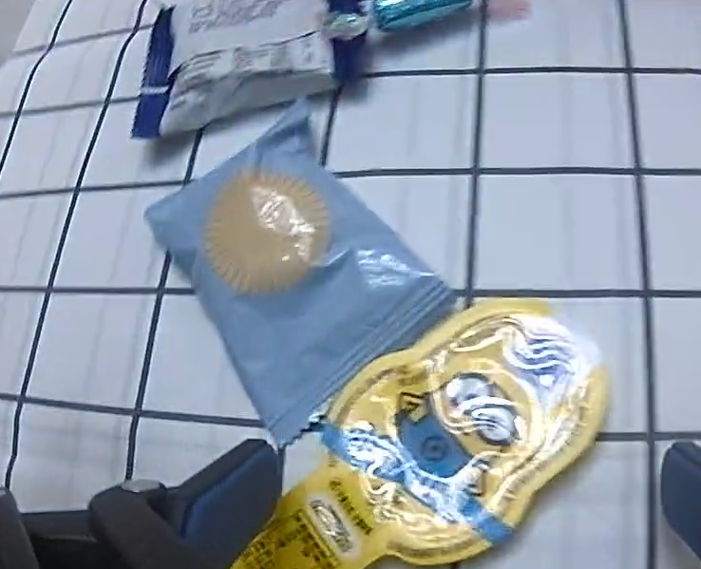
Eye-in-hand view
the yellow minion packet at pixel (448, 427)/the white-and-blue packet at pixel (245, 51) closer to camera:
yellow minion packet
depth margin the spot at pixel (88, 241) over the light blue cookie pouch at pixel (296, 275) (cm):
4.3
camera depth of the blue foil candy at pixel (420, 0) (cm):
21.3
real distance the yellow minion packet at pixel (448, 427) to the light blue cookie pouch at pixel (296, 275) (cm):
5.7
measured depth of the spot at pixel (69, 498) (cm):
19.4
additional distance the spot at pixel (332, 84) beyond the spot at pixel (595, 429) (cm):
6.4
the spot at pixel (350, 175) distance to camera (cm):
21.2
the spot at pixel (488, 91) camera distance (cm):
21.1
